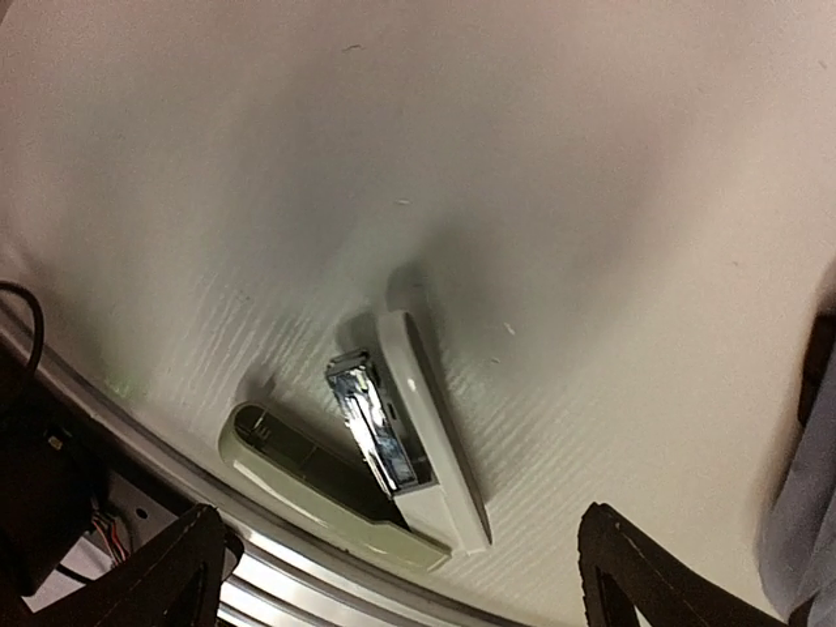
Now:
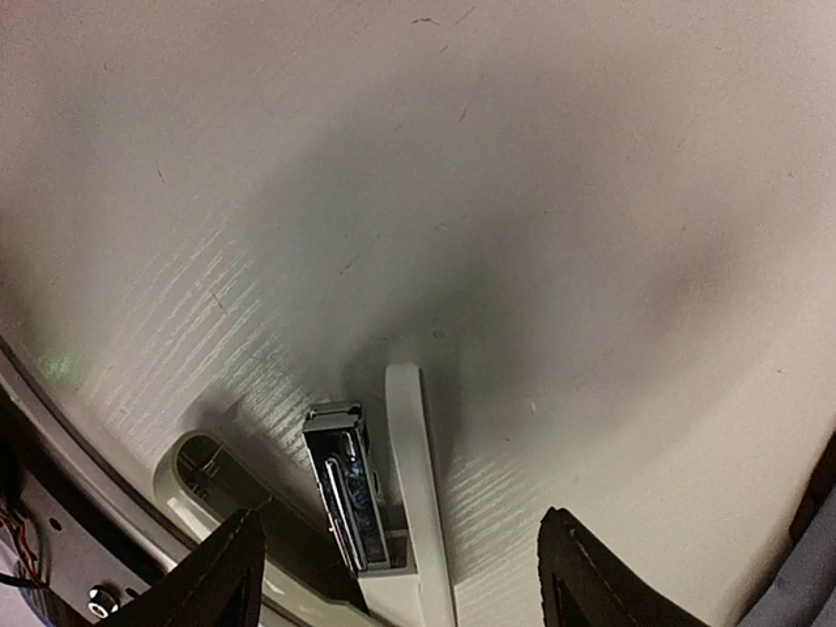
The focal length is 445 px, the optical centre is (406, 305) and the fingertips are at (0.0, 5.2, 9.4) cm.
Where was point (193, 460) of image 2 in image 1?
[247, 427]
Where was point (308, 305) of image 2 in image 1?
[314, 282]
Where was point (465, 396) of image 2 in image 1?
[451, 330]
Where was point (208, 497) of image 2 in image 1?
[265, 452]
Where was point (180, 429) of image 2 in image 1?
[233, 404]
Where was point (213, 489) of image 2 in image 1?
[267, 448]
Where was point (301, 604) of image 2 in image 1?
[350, 529]
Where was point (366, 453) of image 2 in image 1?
[378, 387]
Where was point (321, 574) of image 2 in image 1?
[364, 499]
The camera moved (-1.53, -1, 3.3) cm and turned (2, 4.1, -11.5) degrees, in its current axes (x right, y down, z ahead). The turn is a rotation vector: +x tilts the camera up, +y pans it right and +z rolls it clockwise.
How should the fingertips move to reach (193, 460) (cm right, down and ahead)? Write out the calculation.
Match in image 1: (247, 427)
Lens distortion: too large to triangulate
Depth ~ 11.7 cm
Right of the camera ~ -6.3 cm
Down from the camera ~ 4.6 cm
From the fingertips = (right, down, depth) - fingertips = (-6.3, 4.6, 11.7) - (0.0, 5.2, 9.4) = (-6.3, -0.6, 2.3) cm
Between the fingers? no
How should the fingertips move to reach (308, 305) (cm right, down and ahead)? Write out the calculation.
Match in image 1: (314, 282)
Lens distortion: small
With the camera's turn undone = (314, 282) rotated by (-2, -4.1, 11.5) degrees = (286, 276)
Shift in y = 276 - 305 = -29 px
Pixels from centre = 276 - 305 = -29 px
Depth = (focal length * move down - pixels from centre * move ahead) / shift = (445 * (-1) - (-29) * 3.3) / (-29) = (-445 - (-95.7)) / (-29) = -349.3 / (-29) = 12.0 cm
Right of the camera = (x - centre x) * depth / focal length = (308 - 406) * 12.0 / 445 = -2.6 cm
Down from the camera = (y - centre y) * depth / focal length = (305 - 305) * 12.0 / 445 = 0.0 cm
From the fingertips = (right, down, depth) - fingertips = (-2.6, 0.0, 12.0) - (0.0, 5.2, 9.4) = (-2.6, -5.2, 2.6) cm
Between the fingers? no
